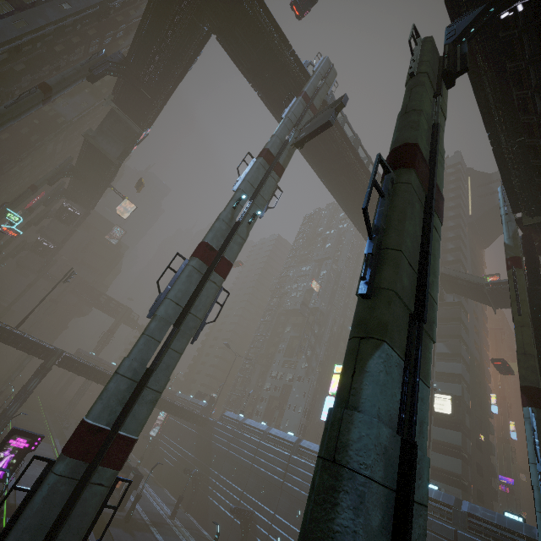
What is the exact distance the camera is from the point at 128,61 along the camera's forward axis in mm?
31375

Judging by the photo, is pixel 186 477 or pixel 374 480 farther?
pixel 186 477

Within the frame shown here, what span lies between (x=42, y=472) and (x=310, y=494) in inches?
417

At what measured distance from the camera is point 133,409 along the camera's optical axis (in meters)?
10.8

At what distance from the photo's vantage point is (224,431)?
4469 cm

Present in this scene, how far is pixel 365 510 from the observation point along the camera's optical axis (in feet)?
10.1

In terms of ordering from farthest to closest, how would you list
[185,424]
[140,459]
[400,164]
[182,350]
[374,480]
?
[185,424], [140,459], [182,350], [400,164], [374,480]

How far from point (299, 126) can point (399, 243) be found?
2038 centimetres

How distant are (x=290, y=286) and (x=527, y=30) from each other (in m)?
68.7

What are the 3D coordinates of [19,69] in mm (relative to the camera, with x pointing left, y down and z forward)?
(28767, -23043, 31047)

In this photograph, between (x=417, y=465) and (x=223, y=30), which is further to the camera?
(x=223, y=30)

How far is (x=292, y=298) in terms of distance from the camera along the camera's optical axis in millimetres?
73625

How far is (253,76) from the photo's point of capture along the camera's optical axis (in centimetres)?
2795

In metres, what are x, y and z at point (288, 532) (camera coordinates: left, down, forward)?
(-1.96, 28.18, 29.14)

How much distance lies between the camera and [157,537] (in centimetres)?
2886

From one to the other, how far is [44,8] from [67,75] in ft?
29.4

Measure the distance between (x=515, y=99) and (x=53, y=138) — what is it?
66052 mm

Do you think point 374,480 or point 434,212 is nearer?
point 374,480

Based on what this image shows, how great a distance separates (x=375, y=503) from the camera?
3.22 m

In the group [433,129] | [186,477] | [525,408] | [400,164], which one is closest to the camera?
[400,164]

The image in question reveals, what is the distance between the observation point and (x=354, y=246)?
78.2m

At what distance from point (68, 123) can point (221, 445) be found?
62699 mm

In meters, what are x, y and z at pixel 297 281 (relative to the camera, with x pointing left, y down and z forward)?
(-7.79, 3.00, 76.75)
